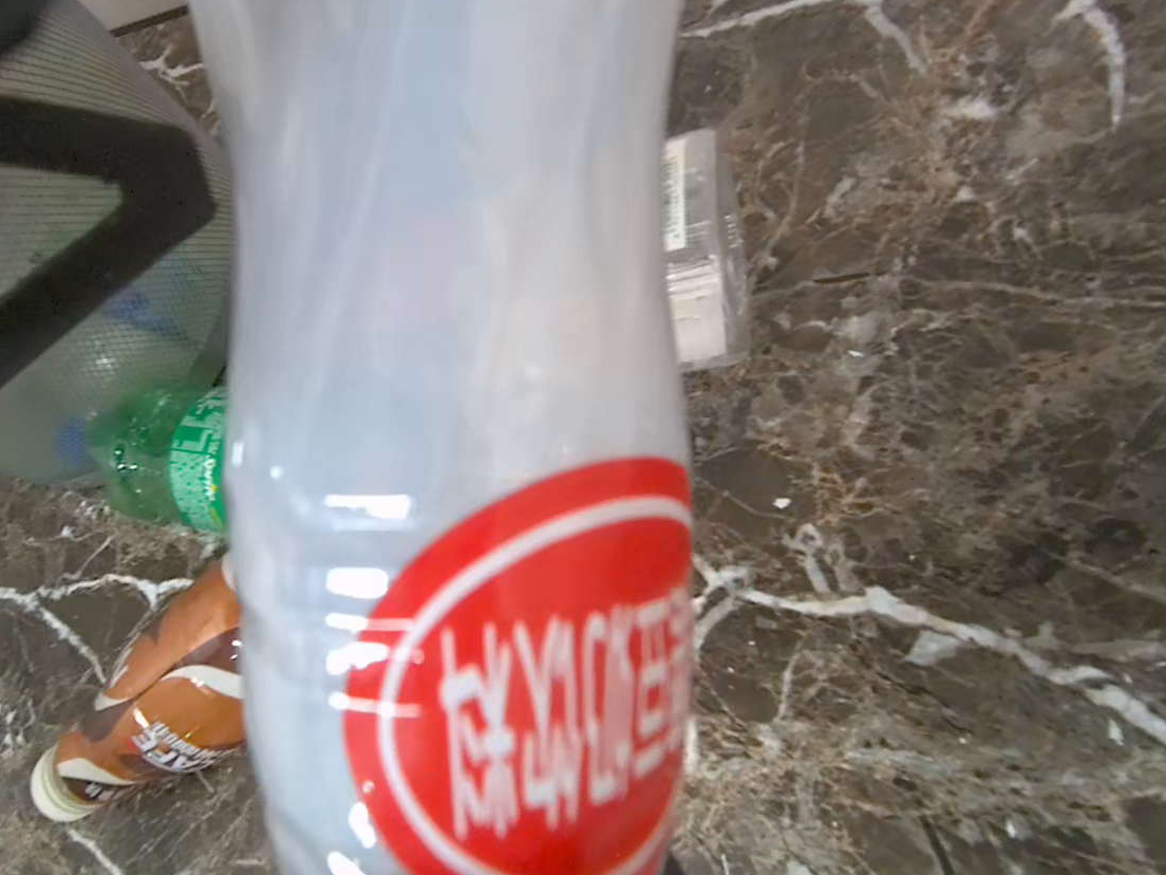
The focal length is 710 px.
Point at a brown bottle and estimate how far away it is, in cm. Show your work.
Pixel: (164, 721)
Opposite edges: (116, 669), (215, 761)
Apparent size = √((215 - 116)² + (761 - 669)²) = 135 px
Real size ≈ 4.8 cm
Depth = focal length × real size / apparent size = 710 × 4.8 / 135 = 25.2 cm
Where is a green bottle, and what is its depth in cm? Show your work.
Pixel: (156, 440)
Opposite edges: (156, 387), (156, 521)
Apparent size = 521 - 387 = 134 px
Real size ≈ 5.5 cm
Depth = focal length × real size / apparent size = 710 × 5.5 / 134 = 29.1 cm
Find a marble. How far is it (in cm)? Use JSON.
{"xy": [1093, 814], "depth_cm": 17.5}
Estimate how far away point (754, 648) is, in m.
0.221
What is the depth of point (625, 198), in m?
0.057
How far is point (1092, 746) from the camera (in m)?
0.179
